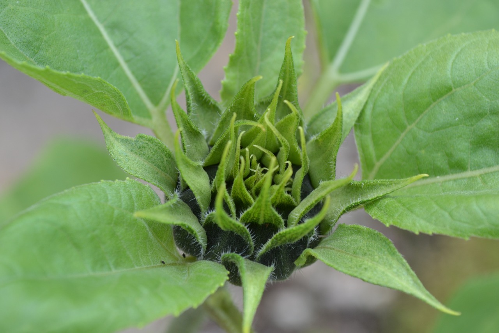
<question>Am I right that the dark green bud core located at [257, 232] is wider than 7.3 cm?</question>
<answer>No.</answer>
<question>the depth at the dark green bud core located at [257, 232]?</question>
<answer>Roughly 21.4 cm from the viewpoint.</answer>
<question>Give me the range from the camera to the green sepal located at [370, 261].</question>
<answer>I'd estimate 20.3 cm.</answer>
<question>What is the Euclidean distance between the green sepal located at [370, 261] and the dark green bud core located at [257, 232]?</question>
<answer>I get 3.2 cm.</answer>
